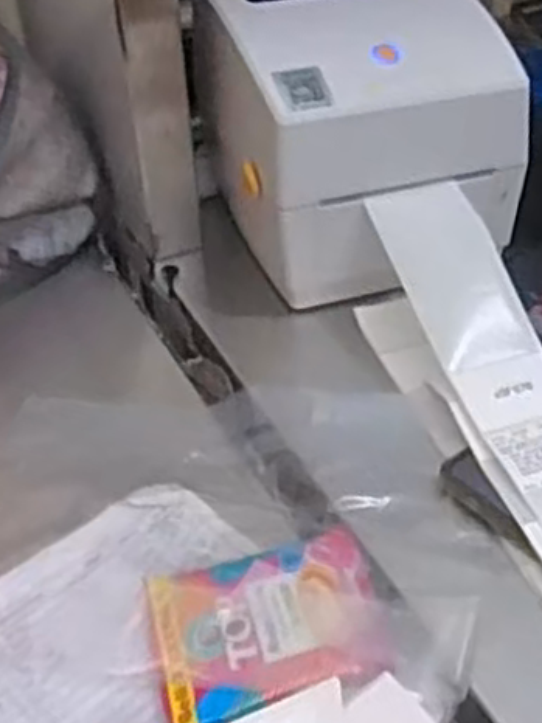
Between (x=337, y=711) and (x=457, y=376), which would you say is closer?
(x=337, y=711)

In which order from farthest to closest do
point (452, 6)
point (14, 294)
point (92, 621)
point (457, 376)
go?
point (14, 294) → point (452, 6) → point (457, 376) → point (92, 621)

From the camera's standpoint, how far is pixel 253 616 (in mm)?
499

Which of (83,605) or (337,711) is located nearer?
(337,711)

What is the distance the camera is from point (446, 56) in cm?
62.4

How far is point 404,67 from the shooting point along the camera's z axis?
61.9cm

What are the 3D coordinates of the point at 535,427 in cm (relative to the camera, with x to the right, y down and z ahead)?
(14.2, 3.5, 55.0)

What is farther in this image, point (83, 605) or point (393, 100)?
point (393, 100)

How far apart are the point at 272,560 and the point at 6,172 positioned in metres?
0.350

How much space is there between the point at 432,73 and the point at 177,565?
1.053 ft

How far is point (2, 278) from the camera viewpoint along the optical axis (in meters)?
0.759

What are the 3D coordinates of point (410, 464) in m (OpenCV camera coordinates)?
(0.077, 0.056, 0.565)

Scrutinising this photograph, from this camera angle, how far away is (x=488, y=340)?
0.589m

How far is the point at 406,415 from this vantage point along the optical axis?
0.597 m

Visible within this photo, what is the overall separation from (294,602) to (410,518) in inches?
2.97

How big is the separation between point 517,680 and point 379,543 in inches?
3.86

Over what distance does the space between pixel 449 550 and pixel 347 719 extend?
4.29 inches

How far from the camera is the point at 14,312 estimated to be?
2.515 feet

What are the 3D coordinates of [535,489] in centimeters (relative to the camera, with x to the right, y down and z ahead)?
(13.3, 6.4, 51.9)

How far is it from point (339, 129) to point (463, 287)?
11.9 centimetres

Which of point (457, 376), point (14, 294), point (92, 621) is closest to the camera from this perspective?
point (92, 621)

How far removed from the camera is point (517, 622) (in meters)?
0.476

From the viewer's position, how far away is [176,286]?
731 millimetres
